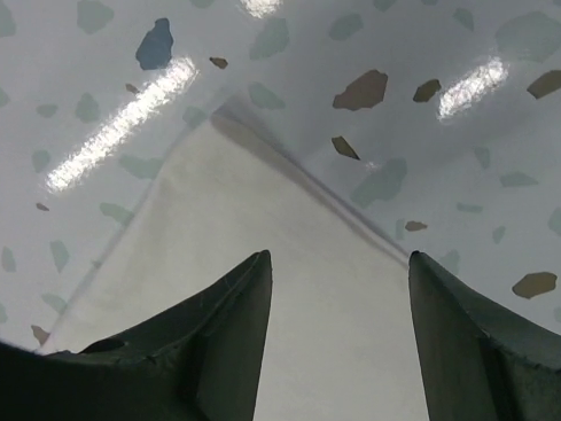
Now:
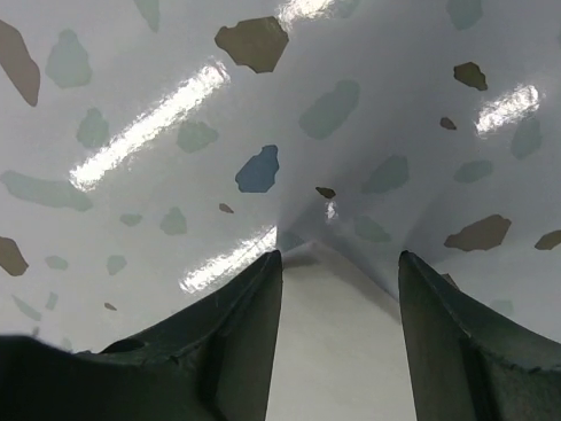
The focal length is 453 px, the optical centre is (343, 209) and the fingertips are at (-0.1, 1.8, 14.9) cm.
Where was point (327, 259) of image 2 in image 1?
[230, 132]
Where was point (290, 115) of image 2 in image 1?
out of view
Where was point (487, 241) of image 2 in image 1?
[369, 98]
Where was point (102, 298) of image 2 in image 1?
[33, 199]
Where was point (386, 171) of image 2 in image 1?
[268, 35]
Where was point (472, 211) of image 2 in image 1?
[351, 68]
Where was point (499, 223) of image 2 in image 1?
[377, 78]
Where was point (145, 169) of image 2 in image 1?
[52, 54]
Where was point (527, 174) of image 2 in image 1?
[392, 25]
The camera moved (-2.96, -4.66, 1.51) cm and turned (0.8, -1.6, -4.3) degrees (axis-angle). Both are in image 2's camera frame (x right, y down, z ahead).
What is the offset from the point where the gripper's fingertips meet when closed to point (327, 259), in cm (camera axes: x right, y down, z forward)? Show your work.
In image 1: (230, 132)
Lens distortion: small
Without the rotation = (230, 132) rotated by (-0.8, 1.6, 4.3) degrees = (249, 131)
Parallax in y = 131 − 259 = -128 px
Pixels from centre = 131 − 209 = -78 px
Depth = (focal length × move down − pixels from centre × move ahead) ÷ parallax = (453 × (-4.66) − (-78) × 1.51) ÷ (-128) = (-2110.98 − (-117.78)) ÷ (-128) = -1993.2 ÷ (-128) = 15.6 cm
Right of the camera = (x − centre x) × depth ÷ focal length = (327 − 343) × 15.6 ÷ 453 = -0.6 cm
Down from the camera = (y − centre y) × depth ÷ focal length = (259 − 209) × 15.6 ÷ 453 = 1.7 cm
From the fingertips = (right, down, depth) − fingertips = (-0.6, 1.7, 15.6) − (-0.1, 1.8, 14.9) = (-0.5, -0.1, 0.7) cm
If I closed now, would that point be between the fingertips? yes
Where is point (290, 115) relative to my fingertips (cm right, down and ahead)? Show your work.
In image 1: out of view, so can't triangulate
Depth ≈ 13.3 cm
Right of the camera = (x − centre x) × depth ÷ focal length = (290 − 343) × 13.3 ÷ 453 = -1.6 cm
Down from the camera = (y − centre y) × depth ÷ focal length = (115 − 209) × 13.3 ÷ 453 = -2.8 cm
From the fingertips = (right, down, depth) − fingertips = (-1.6, -2.8, 13.3) − (-0.1, 1.8, 14.9) = (-1.5, -4.6, -1.6) cm
If I closed now, would that point be between the fingertips? no
